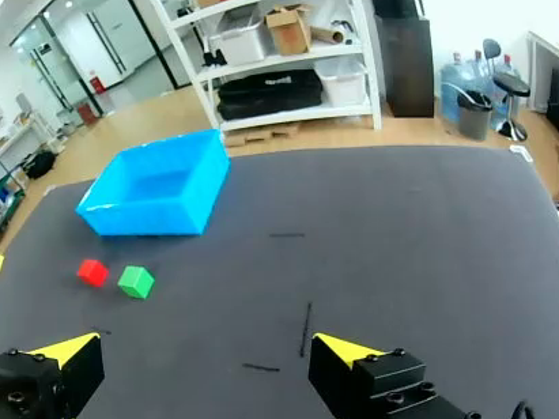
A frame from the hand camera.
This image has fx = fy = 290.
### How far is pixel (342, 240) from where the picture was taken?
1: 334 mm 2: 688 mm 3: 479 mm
1: 334 mm

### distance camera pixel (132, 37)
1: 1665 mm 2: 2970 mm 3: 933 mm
2: 2970 mm

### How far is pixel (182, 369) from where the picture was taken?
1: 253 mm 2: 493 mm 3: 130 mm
1: 253 mm

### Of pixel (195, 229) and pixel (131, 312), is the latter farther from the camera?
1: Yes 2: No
2: No

